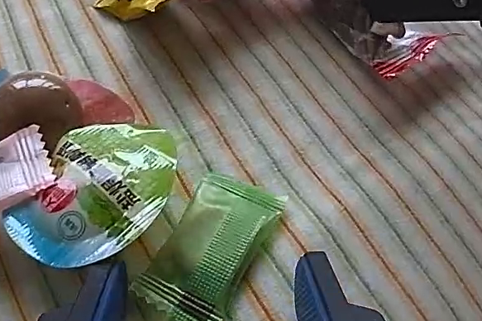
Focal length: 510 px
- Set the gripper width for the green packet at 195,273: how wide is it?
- Roughly 0.9 inches.
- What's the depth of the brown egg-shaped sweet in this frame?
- Roughly 5.5 inches.
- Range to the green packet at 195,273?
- Roughly 5.0 inches.
